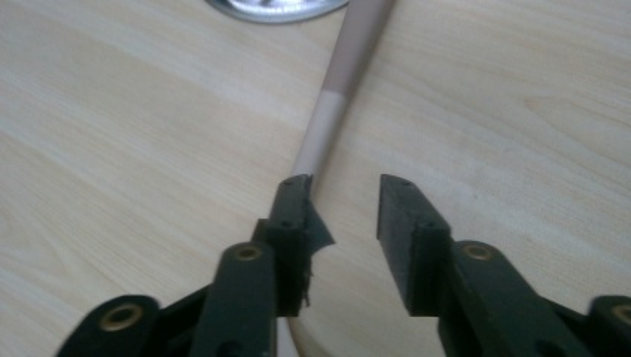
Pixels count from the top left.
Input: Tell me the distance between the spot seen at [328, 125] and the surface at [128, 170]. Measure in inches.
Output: 4.8 inches
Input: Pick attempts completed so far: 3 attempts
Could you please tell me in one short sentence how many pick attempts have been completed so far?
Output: So far, 3 attempts have been completed.
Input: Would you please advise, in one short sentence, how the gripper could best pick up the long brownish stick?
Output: Center the jaws on either side of the stick and close them gently across its narrow width.
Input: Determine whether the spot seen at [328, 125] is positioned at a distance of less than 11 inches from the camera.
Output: Yes
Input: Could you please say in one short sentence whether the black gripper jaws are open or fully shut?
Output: The gripper jaws are open, with a gap between them.
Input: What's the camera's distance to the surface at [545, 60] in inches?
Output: 6.7 inches
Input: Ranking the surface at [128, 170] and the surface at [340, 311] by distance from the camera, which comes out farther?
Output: The surface at [128, 170]
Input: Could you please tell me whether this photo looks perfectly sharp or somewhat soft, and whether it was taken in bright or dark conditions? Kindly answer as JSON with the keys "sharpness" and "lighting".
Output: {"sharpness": "somewhat soft", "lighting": "bright"}
